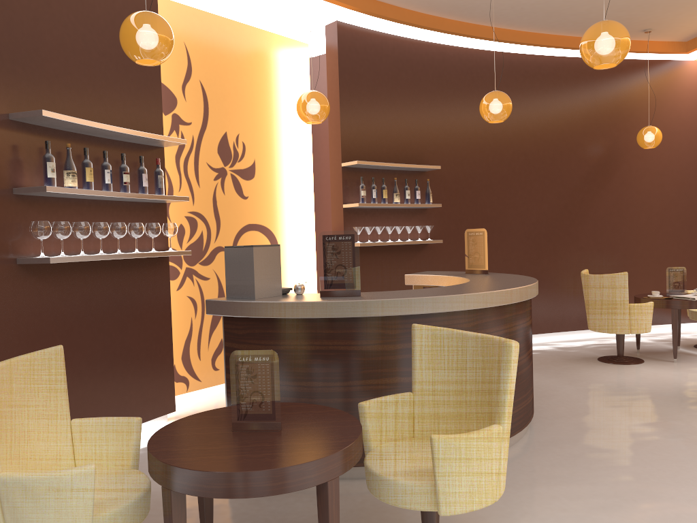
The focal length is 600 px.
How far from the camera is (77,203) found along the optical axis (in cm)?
411

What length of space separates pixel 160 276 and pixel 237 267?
1.20 meters

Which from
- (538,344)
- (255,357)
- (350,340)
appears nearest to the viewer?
(255,357)

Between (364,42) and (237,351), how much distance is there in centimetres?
510

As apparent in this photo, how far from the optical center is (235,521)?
10.4ft

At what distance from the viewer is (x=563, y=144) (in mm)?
8110

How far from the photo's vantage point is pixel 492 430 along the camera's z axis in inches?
96.1

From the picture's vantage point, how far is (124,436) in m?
2.75

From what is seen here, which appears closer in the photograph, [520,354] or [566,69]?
[520,354]

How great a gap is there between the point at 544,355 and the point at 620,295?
1.23 m

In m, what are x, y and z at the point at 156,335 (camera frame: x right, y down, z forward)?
(-1.52, 0.58, 4.76)

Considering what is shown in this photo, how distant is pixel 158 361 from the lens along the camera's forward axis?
4.78 m

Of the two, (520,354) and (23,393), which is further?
(520,354)

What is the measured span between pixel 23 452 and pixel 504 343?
6.89 ft

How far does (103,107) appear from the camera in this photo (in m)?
4.33

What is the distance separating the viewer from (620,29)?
369 centimetres

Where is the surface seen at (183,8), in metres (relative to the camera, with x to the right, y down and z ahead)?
(-1.61, -2.47, 5.89)

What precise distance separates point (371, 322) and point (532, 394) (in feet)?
5.41

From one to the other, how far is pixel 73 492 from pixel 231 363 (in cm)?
73

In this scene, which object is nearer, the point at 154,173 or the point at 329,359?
the point at 329,359

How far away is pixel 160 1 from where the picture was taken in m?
5.71

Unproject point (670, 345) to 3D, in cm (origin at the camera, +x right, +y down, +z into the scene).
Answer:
(401, 105, 752)

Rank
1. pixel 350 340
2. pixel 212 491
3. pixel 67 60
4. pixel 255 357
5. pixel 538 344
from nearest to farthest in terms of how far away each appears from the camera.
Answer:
1. pixel 212 491
2. pixel 255 357
3. pixel 350 340
4. pixel 67 60
5. pixel 538 344
